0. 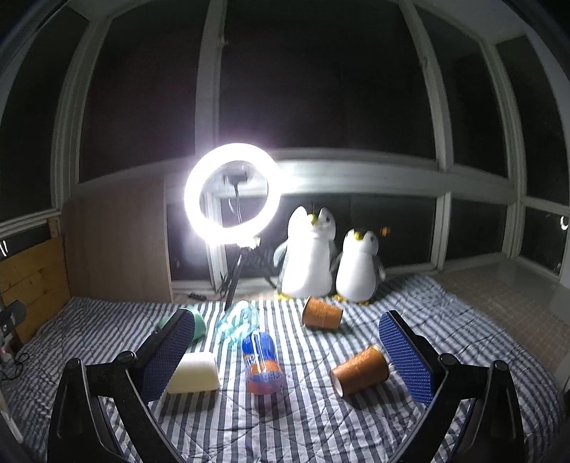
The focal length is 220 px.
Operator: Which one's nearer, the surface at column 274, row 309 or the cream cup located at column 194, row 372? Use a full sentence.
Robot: The surface at column 274, row 309 and the cream cup located at column 194, row 372 differ in depth, and the closer of them is the cream cup located at column 194, row 372.
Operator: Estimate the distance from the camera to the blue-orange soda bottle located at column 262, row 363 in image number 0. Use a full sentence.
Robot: The blue-orange soda bottle located at column 262, row 363 in image number 0 sits 32.7 cm from the camera.
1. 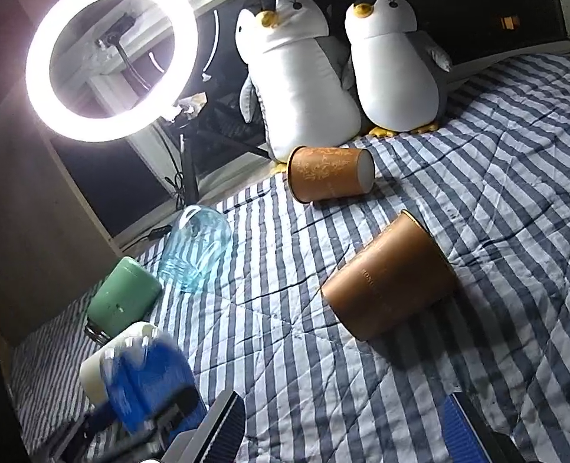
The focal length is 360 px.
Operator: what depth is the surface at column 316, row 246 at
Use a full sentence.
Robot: The surface at column 316, row 246 appears at a camera distance of 39.2 cm.
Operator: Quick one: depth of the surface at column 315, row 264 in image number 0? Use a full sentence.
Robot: The distance from the camera to the surface at column 315, row 264 in image number 0 comes out to 64.2 cm.
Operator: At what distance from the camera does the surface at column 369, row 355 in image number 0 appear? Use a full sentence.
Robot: The surface at column 369, row 355 in image number 0 sits 31.8 cm from the camera.
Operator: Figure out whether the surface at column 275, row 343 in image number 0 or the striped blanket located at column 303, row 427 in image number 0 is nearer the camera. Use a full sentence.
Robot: Of the striped blanket located at column 303, row 427 in image number 0 and the surface at column 275, row 343 in image number 0, the shallower in depth is the striped blanket located at column 303, row 427 in image number 0.
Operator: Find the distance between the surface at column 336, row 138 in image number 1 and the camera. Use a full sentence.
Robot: The distance between the lens and the surface at column 336, row 138 in image number 1 is 55.7 cm.
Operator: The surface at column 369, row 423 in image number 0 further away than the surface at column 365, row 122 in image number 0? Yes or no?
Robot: No.
